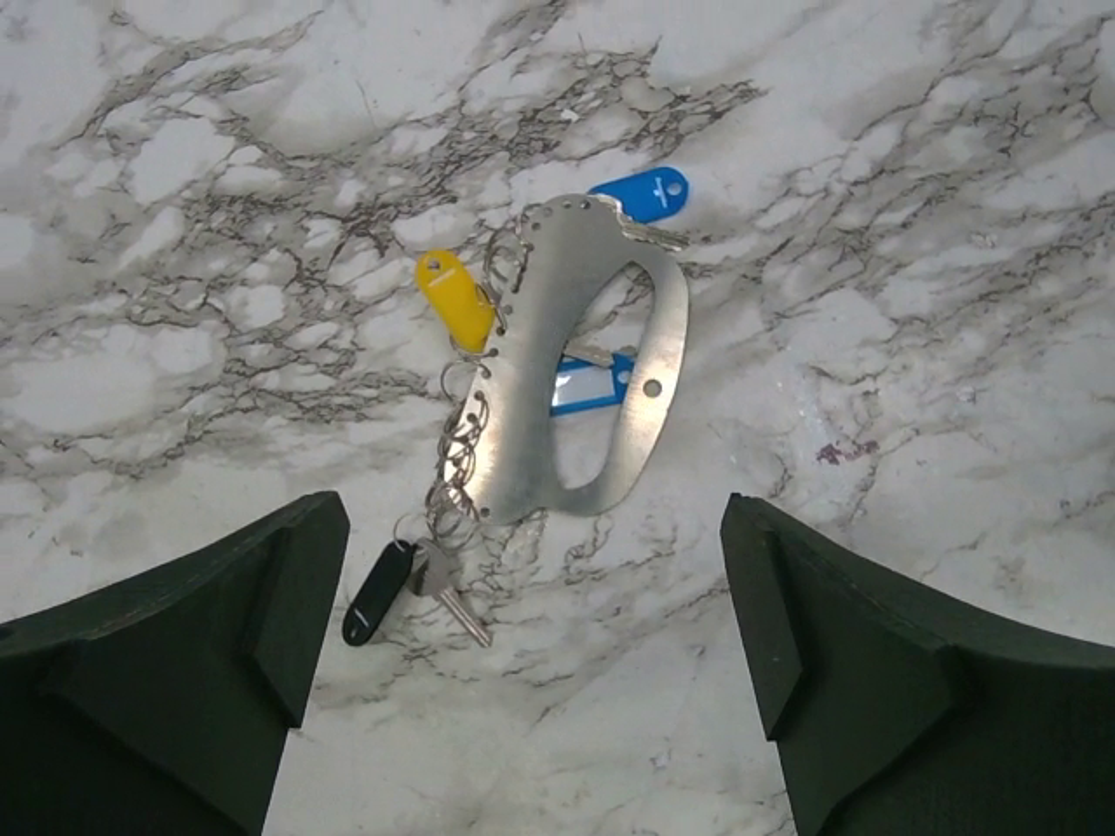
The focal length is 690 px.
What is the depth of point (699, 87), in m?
0.318
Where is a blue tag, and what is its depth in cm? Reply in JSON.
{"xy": [652, 195], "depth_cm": 30.8}
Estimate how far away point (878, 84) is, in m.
0.308
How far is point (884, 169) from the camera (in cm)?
30.1
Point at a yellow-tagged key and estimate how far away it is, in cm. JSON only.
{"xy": [450, 291], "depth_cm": 29.0}
